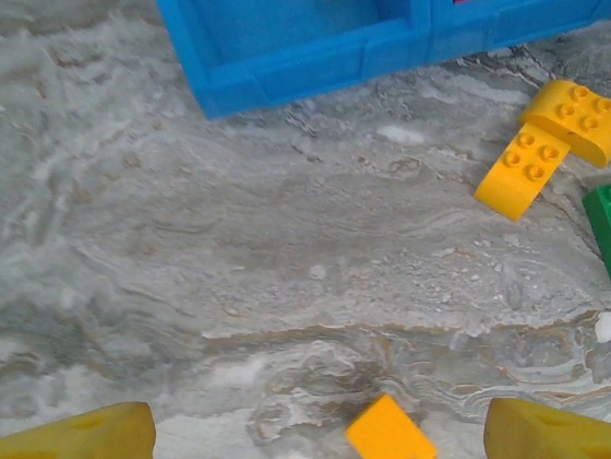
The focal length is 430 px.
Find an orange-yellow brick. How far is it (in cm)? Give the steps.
Position in the image: (522, 169)
Edge pixels: (494, 209), (549, 134)
Size in pixels = √((549 - 494)² + (209 - 134)²) = 93 px
Physical size ≈ 5.8 cm
Depth = focal length · physical size / size in pixels = 430 · 5.8 / 93 = 26.8 cm
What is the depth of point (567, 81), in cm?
27.8
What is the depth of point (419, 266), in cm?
27.6
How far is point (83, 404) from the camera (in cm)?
27.8
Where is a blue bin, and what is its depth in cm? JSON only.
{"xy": [319, 49], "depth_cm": 26.2}
